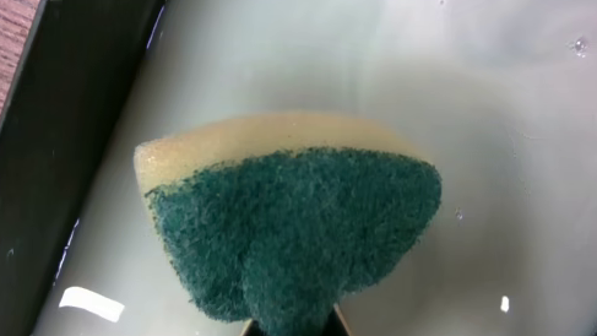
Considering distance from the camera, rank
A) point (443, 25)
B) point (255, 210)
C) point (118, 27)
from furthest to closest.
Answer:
point (443, 25), point (118, 27), point (255, 210)

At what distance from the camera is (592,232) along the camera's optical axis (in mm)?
128

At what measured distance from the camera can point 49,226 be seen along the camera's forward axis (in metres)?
0.104

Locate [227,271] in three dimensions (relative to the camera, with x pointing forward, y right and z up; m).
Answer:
(0.069, -0.012, -0.018)

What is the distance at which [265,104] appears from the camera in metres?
0.117

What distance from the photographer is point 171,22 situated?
11.2 cm

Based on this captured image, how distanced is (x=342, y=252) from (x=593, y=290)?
0.366ft

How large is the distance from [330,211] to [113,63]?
0.068 m

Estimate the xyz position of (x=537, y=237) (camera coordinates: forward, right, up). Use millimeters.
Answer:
(128, 78, -23)

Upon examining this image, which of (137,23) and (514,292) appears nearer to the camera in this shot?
(137,23)

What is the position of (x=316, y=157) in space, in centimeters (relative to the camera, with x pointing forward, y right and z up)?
(6.8, 0.3, 0.2)

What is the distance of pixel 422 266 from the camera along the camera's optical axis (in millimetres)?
127

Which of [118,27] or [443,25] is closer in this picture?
[118,27]

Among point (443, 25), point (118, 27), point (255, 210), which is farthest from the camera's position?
point (443, 25)

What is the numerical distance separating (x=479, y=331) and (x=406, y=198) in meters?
0.084

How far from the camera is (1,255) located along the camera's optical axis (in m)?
0.090

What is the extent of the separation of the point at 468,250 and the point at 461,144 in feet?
0.114

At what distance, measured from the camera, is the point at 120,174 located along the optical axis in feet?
0.383

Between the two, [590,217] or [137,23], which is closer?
[137,23]

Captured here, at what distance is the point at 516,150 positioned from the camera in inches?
4.85

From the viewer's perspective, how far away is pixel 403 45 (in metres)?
0.117

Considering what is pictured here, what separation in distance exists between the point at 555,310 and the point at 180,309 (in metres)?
0.125
